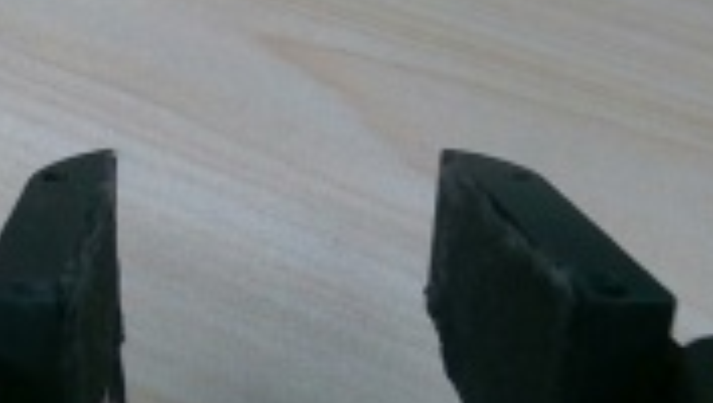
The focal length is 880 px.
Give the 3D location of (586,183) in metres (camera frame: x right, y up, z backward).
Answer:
(0.039, 0.003, -0.160)

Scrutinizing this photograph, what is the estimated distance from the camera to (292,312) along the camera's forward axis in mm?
139

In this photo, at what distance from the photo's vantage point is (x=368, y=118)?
0.160m

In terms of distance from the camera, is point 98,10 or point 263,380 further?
point 98,10

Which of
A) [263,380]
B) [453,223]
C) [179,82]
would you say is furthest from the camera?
[179,82]

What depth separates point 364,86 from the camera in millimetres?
163

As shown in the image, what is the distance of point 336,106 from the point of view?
0.525 feet

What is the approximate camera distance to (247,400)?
131 mm

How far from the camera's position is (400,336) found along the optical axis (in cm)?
14.0

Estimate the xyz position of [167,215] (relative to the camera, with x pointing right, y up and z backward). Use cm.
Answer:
(-3.2, -0.2, -14.3)

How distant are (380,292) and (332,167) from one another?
0.024 m

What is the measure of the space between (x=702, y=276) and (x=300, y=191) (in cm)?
6.7

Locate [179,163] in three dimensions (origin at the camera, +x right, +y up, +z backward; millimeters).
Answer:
(-31, 7, -148)

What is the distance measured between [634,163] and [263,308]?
7.2cm

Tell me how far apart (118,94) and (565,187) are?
0.080 m

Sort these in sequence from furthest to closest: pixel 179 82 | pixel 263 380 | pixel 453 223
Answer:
pixel 179 82, pixel 263 380, pixel 453 223

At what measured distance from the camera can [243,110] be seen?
0.156 m

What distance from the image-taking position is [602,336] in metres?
0.075

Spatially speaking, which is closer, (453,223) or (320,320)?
(453,223)

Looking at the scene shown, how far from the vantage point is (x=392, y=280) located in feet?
0.475

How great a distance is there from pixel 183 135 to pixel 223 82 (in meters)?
0.014
